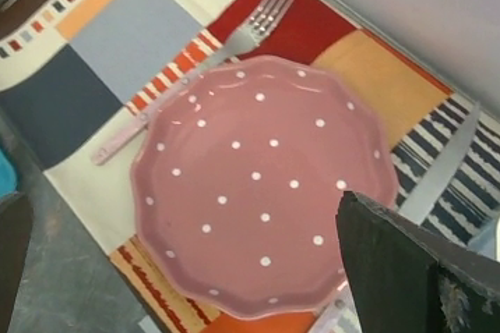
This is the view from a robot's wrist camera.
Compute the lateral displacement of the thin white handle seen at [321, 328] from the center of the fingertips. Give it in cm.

Best guess: 9 centimetres to the right.

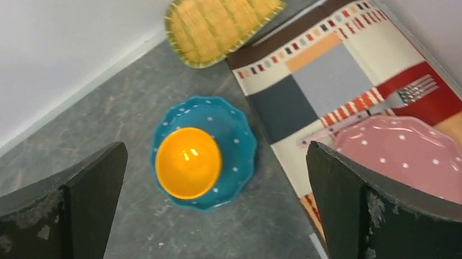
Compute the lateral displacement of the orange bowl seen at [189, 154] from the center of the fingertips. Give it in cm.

Best guess: 5 centimetres to the left.

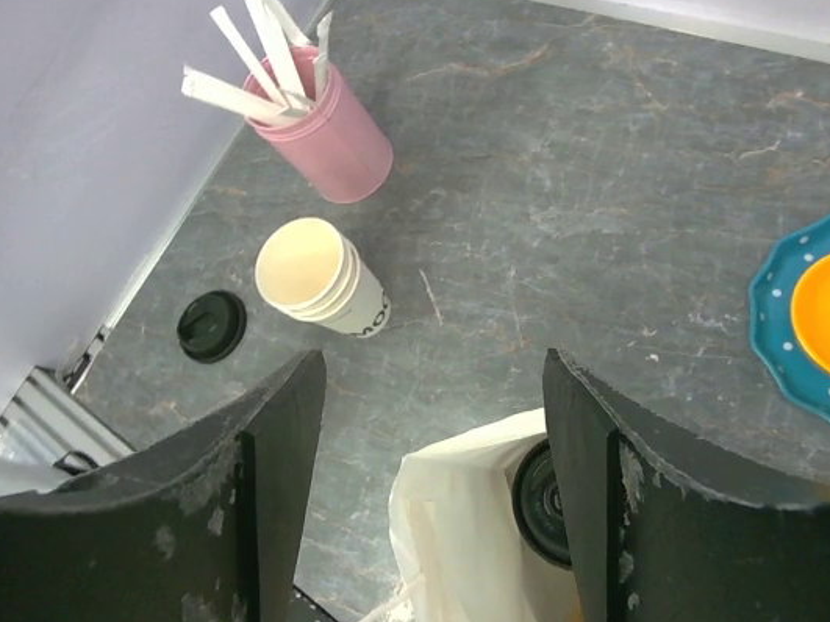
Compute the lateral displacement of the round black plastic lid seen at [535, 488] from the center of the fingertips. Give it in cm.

Best guess: 7 centimetres to the right.

